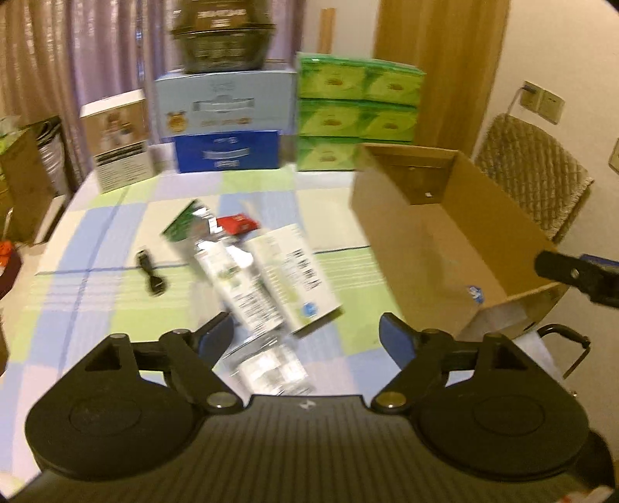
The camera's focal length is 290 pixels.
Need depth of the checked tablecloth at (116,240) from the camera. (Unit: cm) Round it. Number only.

42

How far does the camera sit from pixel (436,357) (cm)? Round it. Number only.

8

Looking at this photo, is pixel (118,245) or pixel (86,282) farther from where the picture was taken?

pixel (118,245)

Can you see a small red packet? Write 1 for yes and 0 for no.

1

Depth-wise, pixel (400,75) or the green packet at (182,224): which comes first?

green packet at (182,224)

